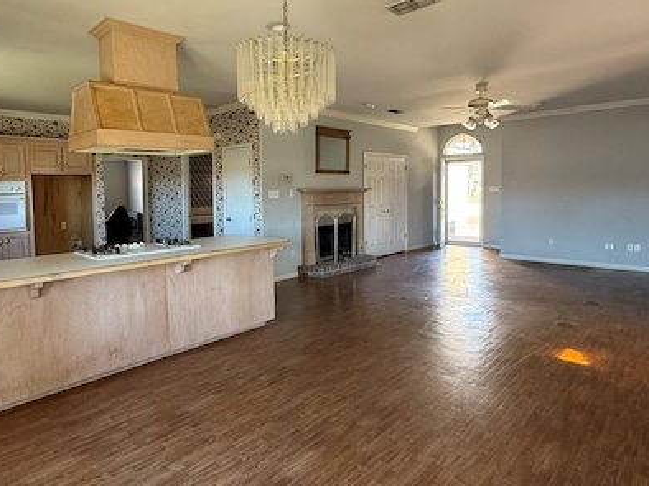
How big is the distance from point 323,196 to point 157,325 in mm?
4229

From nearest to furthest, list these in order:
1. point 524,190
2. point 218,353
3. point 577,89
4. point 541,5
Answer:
point 541,5 → point 218,353 → point 577,89 → point 524,190

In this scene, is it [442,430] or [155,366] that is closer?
[442,430]

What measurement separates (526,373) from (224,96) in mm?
4846

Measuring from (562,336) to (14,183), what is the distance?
23.1 ft

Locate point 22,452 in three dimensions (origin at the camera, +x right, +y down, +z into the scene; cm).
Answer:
(-169, 115, 240)

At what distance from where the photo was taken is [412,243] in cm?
989

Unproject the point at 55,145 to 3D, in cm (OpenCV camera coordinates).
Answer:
(-416, -150, 632)

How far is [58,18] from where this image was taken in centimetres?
298

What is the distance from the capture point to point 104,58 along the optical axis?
3.24 metres

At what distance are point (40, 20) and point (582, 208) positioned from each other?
319 inches

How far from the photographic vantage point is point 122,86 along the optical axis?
3132mm

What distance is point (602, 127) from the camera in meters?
7.41

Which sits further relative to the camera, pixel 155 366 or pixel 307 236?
pixel 307 236

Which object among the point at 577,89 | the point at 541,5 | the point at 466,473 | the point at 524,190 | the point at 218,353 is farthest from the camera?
the point at 524,190

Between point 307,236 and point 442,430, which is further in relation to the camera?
point 307,236

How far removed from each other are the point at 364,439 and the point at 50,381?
219cm

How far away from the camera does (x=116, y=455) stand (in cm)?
241

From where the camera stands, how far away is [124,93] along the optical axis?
3.12m

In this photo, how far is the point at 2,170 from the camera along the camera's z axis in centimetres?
580

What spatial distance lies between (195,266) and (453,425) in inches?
93.5

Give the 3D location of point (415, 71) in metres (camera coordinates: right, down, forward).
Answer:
(1.00, -1.93, 4.82)

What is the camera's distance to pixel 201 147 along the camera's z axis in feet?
11.5
